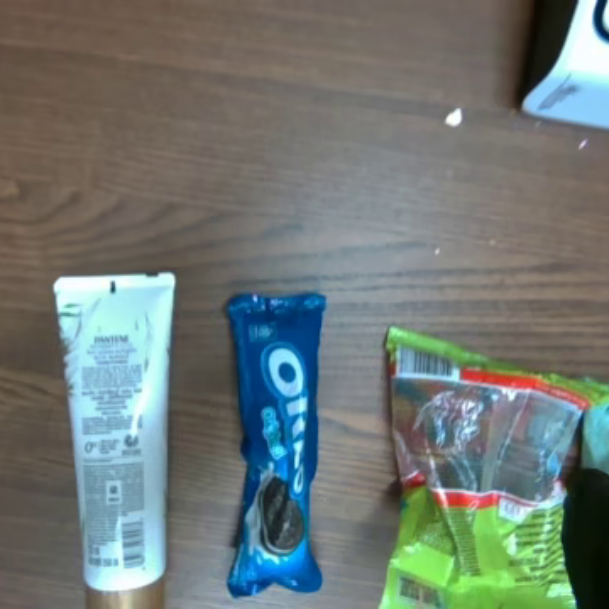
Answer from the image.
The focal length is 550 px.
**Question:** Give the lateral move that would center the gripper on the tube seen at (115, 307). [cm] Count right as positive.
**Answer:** -9.5

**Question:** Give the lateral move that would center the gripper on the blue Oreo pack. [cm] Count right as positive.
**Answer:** 0.5

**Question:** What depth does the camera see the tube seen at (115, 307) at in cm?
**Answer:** 35.0

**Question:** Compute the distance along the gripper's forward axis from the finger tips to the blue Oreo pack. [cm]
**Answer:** 23.0

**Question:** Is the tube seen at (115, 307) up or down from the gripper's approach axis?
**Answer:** down

